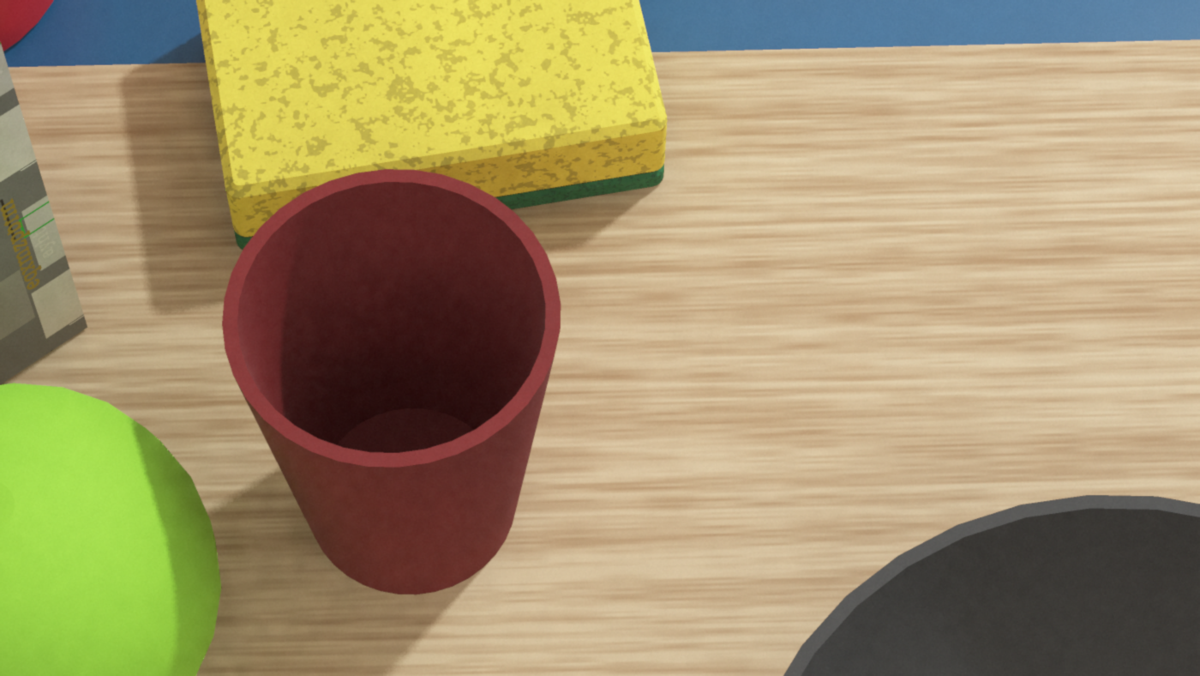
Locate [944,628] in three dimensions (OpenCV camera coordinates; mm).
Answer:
(71, 60, 602)

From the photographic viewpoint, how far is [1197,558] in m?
0.599

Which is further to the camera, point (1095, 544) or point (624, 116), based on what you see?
point (624, 116)

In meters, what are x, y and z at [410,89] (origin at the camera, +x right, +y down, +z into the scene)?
(-0.043, -0.057, 0.666)

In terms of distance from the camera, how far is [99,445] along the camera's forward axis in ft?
1.894

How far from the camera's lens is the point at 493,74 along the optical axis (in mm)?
668

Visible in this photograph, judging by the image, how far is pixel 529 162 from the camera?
665 mm

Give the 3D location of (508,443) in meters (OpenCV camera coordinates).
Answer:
(-0.018, 0.021, 0.574)

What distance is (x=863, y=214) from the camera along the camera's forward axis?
684 millimetres

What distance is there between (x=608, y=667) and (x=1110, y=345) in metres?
0.140

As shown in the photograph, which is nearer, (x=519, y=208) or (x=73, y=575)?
(x=73, y=575)

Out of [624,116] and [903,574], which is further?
[624,116]

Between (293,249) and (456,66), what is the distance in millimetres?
95

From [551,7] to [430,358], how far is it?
0.308 ft

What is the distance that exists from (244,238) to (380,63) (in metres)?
0.051

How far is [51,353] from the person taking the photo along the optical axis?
66.4cm

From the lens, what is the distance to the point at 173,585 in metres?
0.575

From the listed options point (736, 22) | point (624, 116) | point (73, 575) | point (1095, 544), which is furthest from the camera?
point (736, 22)

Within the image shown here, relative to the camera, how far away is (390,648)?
2.073 feet

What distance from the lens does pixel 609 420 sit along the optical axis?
0.658 m

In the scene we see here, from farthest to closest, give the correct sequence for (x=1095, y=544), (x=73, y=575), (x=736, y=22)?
1. (x=736, y=22)
2. (x=1095, y=544)
3. (x=73, y=575)

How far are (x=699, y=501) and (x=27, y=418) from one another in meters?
0.154

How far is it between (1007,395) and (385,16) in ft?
0.549
